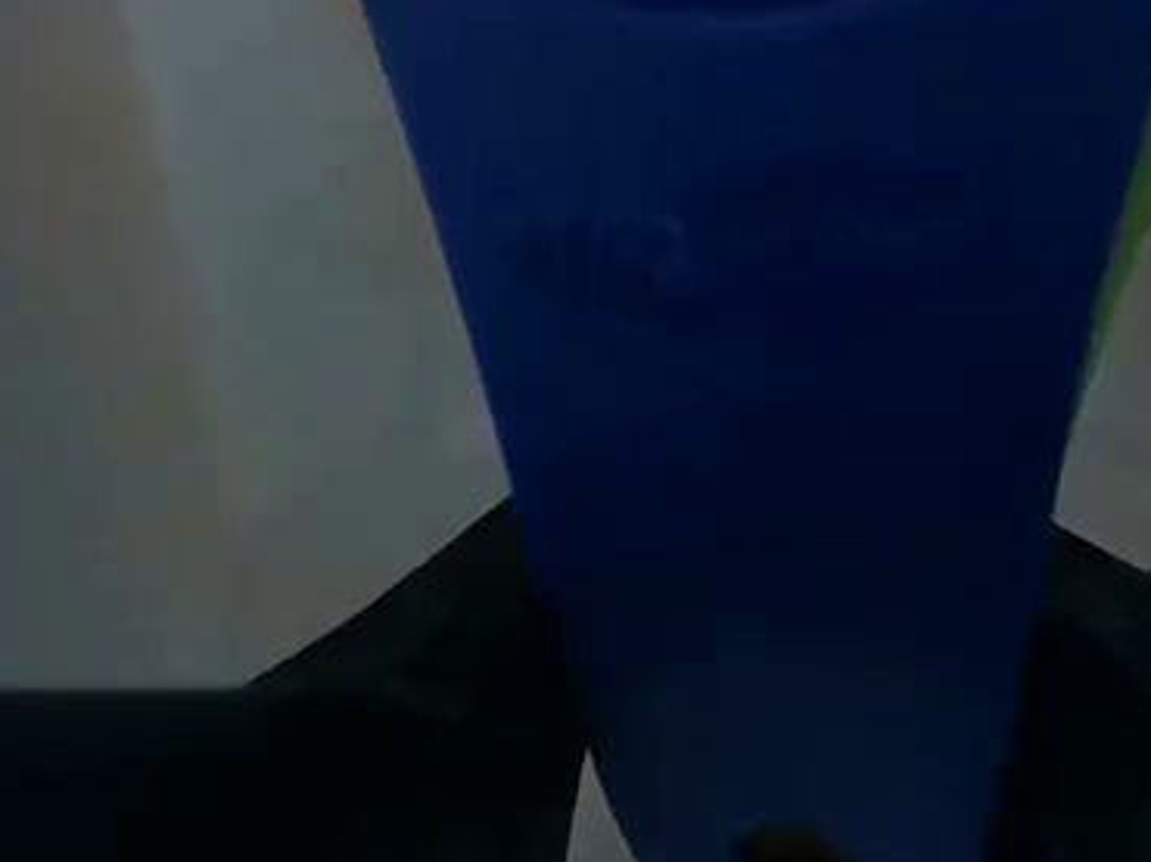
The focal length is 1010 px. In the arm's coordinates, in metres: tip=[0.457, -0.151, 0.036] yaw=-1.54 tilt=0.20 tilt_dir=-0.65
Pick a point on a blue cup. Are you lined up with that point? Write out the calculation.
Blue cup: pixel (760, 424)
Going straight down, the gripper lands at: (765, 511)
Offset right in the image ≈ -0.010 m
Offset up in the image ≈ 0.022 m
Image right, in the arm's axes = (cos(yaw), sin(yaw)) = (cos(-1.54), sin(-1.54)) = (0.031, -1.000)
Image up, in the arm's axes = (-sin(yaw), cos(yaw)) = (1.000, 0.031)
Move = offset right × image right + offset up × image up = -0.010 × (0.031, -1.000) + 0.022 × (1.000, 0.031) = (0.022, 0.011) m
Goal = tip + move = (0.457, -0.151) + (0.022, 0.011) = (0.479, -0.140) m
Distance to move = √(0.022² + 0.011²) = 0.025 m
Lined up (within 0.02 m)? 0.025 ≥ 0.02, so no
